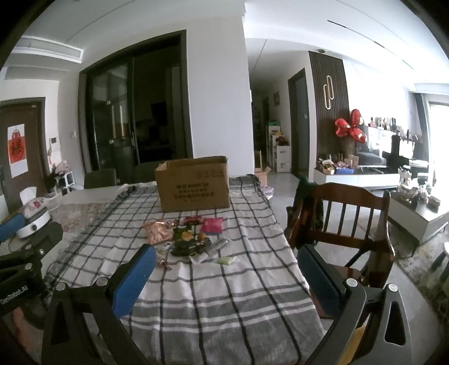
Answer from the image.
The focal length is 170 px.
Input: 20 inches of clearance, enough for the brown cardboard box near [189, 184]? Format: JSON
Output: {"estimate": true}
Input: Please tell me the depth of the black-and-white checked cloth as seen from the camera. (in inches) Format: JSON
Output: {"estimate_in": 8.7}
